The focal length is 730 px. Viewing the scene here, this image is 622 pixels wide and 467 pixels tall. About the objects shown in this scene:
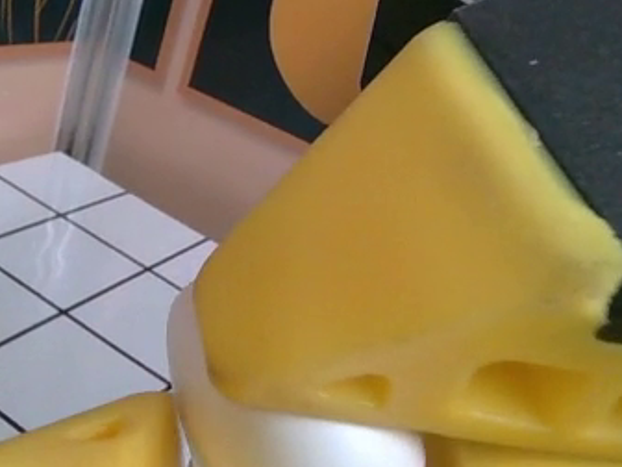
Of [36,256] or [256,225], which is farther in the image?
[36,256]

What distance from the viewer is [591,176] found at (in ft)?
0.20

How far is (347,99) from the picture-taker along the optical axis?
2.198ft

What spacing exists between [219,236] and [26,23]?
0.919ft

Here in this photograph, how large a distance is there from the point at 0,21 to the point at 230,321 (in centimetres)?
64.8

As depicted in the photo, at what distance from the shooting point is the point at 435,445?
0.08 meters

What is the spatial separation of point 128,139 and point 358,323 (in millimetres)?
752

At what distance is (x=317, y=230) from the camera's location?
71 mm

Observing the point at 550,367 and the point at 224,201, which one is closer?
the point at 550,367

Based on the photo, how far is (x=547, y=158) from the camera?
6.2cm

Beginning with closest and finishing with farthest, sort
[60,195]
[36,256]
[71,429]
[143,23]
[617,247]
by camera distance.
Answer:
[617,247]
[71,429]
[36,256]
[60,195]
[143,23]

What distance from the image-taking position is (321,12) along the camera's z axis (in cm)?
65.7

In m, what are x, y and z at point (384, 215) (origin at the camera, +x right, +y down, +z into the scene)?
(0.007, -0.002, 0.067)

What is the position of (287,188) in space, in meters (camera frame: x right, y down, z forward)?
(-0.002, -0.005, 0.075)

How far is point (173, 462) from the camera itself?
0.09 metres

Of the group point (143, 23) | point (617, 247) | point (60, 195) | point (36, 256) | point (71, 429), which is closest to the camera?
point (617, 247)

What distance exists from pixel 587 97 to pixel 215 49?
676mm

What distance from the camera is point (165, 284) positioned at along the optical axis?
605 mm

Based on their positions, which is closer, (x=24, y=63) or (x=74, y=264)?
(x=74, y=264)

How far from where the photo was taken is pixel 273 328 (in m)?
0.07

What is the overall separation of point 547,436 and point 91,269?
1.822 feet

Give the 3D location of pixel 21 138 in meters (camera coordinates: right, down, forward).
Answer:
(-0.294, -0.097, 0.727)

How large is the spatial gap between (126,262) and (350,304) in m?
0.57
